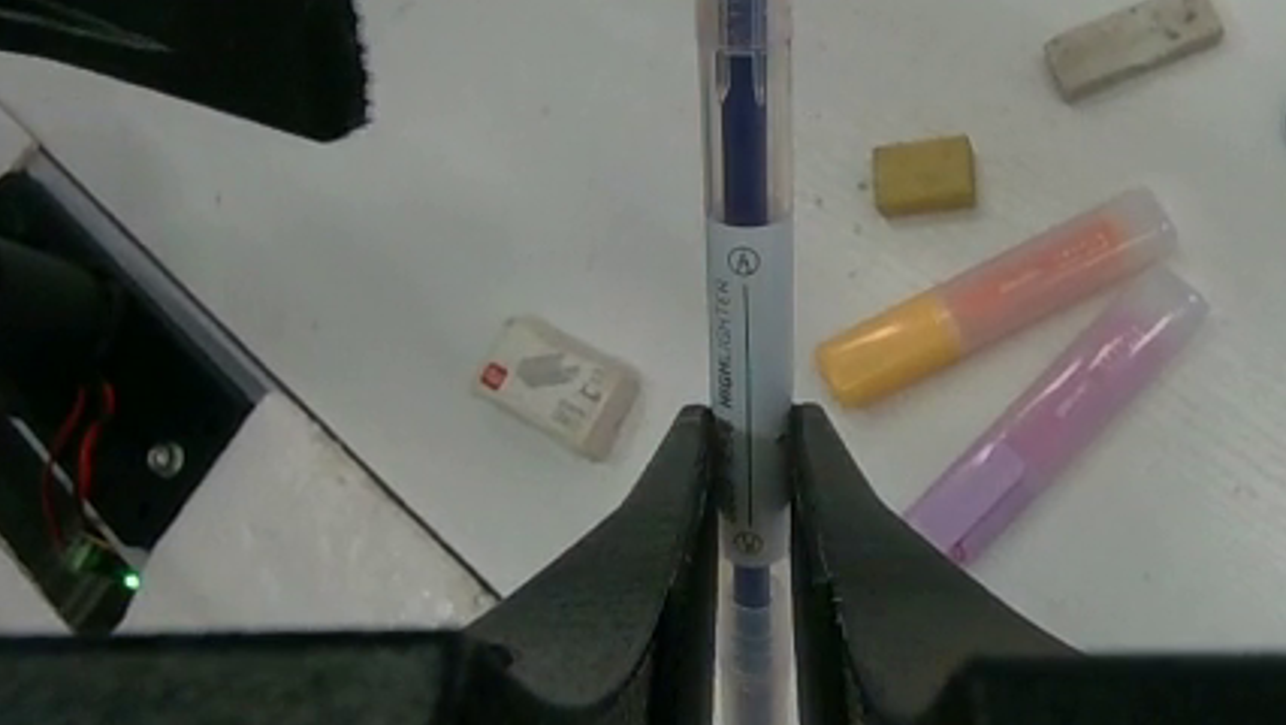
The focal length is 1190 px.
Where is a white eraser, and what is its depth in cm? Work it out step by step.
Position in the image: (563, 385)
Endpoints: (536, 427), (580, 341)
Size in the image = sqrt((580 - 536)**2 + (427 - 341)**2) = 97 px
Physical size ~ 3.3 cm
Depth = focal length * physical size / size in the image = 1190 * 3.3 / 97 = 40.5 cm
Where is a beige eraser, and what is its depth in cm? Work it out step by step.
Position in the image: (922, 173)
Endpoints: (874, 183), (973, 170)
Size in the image = sqrt((973 - 874)**2 + (183 - 170)**2) = 100 px
Physical size ~ 3.3 cm
Depth = focal length * physical size / size in the image = 1190 * 3.3 / 100 = 39.3 cm
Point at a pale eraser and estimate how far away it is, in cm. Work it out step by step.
Position in the image: (1133, 37)
Endpoints: (1046, 75), (1215, 9)
Size in the image = sqrt((1215 - 1046)**2 + (75 - 9)**2) = 181 px
Physical size ~ 5.7 cm
Depth = focal length * physical size / size in the image = 1190 * 5.7 / 181 = 37.5 cm
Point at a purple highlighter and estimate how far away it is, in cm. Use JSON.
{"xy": [1061, 412], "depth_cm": 36.0}
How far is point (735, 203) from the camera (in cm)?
12.4
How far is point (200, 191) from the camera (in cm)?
51.2
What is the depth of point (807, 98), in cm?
42.9
